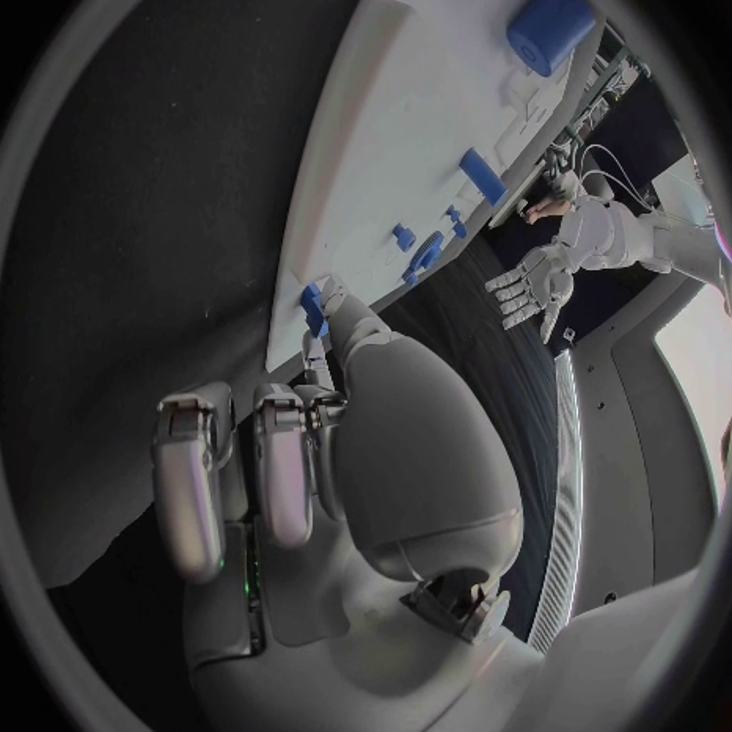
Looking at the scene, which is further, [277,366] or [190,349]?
[277,366]

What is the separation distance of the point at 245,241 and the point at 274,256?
23mm

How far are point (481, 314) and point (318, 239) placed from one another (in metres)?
1.595

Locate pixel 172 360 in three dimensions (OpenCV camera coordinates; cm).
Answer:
(-10.7, -0.2, 8.7)

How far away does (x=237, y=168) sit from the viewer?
0.054 meters

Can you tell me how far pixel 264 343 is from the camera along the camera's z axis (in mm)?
161

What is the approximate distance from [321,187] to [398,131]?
0.124 feet

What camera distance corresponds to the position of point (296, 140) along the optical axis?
6.2cm

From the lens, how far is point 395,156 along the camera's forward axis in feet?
0.253

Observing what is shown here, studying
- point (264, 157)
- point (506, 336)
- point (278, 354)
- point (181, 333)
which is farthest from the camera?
point (506, 336)

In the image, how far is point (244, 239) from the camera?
0.080 m

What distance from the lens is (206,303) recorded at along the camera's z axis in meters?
0.086

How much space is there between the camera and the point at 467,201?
0.833 ft

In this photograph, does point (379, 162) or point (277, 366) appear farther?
point (277, 366)

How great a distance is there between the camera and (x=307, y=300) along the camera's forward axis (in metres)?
0.136

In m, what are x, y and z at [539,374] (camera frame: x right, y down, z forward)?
(1.886, 0.077, 1.836)

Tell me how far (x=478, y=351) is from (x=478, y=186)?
1226 mm

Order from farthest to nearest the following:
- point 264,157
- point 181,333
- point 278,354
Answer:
point 278,354, point 181,333, point 264,157

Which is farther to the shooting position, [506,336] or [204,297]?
[506,336]

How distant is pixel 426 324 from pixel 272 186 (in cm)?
98.0

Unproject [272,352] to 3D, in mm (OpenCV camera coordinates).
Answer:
(-81, -9, 172)

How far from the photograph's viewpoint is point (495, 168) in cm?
21.2

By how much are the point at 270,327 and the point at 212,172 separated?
0.343 feet
